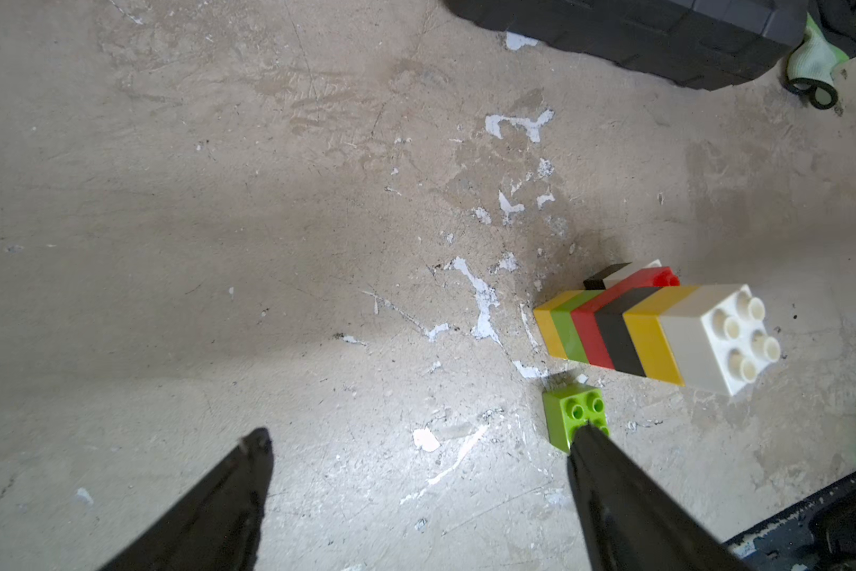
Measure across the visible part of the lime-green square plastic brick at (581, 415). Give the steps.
Physical size ≈ 3.6 cm
Edge pixels: (546, 422), (604, 412)
Apparent size = sqrt((604 - 546)^2 + (422 - 412)^2) = 59 px
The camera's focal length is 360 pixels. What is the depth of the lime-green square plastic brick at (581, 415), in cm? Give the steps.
Depth = focal length * physical size / apparent size = 360 * 3.6 / 59 = 22.0 cm
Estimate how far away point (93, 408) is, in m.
0.169
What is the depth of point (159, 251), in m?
0.185
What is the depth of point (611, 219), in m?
0.277
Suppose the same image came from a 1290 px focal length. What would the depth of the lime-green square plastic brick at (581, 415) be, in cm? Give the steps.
Depth = focal length * physical size / apparent size = 1290 * 3.6 / 59 = 78.7 cm
